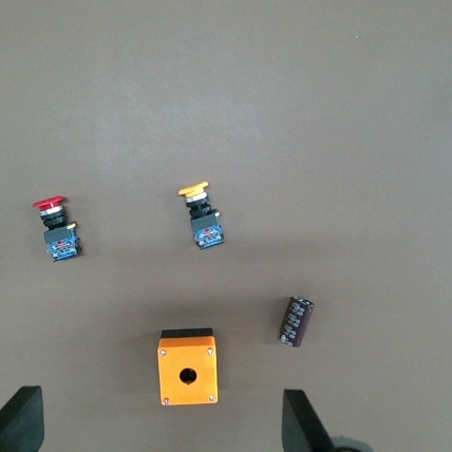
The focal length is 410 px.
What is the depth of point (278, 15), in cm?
49.2
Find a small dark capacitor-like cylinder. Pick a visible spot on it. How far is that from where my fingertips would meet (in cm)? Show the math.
Where the fingertips would meet: pixel (166, 399), depth: about 16.4 cm
Small dark capacitor-like cylinder: pixel (300, 307), depth: about 53.7 cm
Forward = object depth - fingertip depth = 53.7 - 16.4 = 37.3 cm
Right of the fingertips: about 15.1 cm
Down from the fingertips: about 1.5 cm
Distance = sqrt(forward^2 + right^2 + down^2) = sqrt(37.3^2 + 15.1^2 + 1.5^2) = 40.3 cm
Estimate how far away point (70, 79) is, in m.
0.504
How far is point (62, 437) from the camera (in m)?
0.591
